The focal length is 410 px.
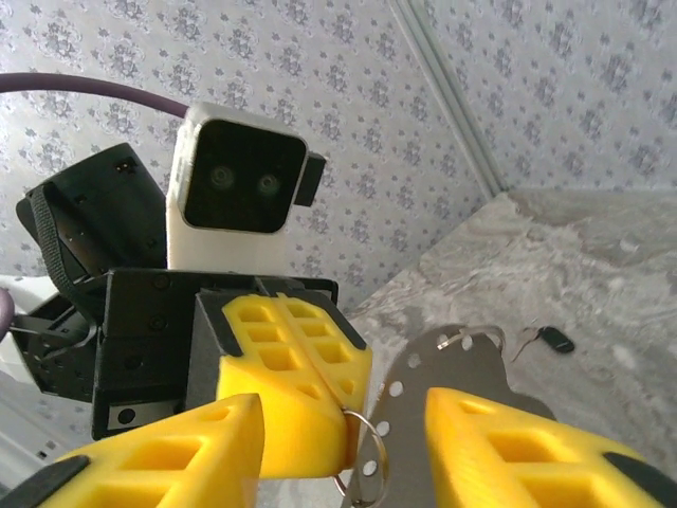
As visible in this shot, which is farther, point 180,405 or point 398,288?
point 398,288

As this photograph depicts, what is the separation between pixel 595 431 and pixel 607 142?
446 mm

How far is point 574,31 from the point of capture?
1.784 feet

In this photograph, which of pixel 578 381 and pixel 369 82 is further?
pixel 369 82

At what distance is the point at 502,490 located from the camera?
55mm

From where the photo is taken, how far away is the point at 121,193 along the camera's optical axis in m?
0.21

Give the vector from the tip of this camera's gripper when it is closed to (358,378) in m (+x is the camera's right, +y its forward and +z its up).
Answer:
(0.004, 0.028, -0.001)

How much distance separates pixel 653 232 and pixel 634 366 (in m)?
0.21

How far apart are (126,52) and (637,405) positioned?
786 millimetres

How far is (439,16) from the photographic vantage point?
2.398 ft

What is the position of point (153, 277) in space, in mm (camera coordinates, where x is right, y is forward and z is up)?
(-66, 147, -8)

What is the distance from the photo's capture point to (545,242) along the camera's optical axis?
60.2cm

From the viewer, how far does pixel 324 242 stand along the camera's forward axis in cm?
78.8

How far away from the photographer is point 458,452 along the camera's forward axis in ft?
0.23

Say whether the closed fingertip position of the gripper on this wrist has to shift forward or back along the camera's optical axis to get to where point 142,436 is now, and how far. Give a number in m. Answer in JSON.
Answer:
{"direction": "back", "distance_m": 0.022}

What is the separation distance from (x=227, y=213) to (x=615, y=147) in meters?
0.64

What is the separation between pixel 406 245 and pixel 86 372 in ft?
2.23

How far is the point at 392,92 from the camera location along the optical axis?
2.579ft

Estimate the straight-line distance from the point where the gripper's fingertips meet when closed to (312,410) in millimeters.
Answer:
12

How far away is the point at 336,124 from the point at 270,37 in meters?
0.18

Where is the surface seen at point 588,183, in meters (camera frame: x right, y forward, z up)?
(0.412, 0.678, 0.117)

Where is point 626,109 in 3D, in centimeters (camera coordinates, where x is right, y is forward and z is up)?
(38.5, 54.9, 19.5)

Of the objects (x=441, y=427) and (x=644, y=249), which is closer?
(x=441, y=427)

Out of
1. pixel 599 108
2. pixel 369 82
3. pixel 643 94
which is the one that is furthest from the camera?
pixel 369 82

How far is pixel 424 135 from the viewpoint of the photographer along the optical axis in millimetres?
822

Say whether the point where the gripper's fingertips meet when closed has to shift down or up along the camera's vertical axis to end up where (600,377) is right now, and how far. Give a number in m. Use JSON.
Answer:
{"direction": "down", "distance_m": 0.078}

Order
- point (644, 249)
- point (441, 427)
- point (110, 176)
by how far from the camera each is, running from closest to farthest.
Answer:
point (441, 427) < point (110, 176) < point (644, 249)
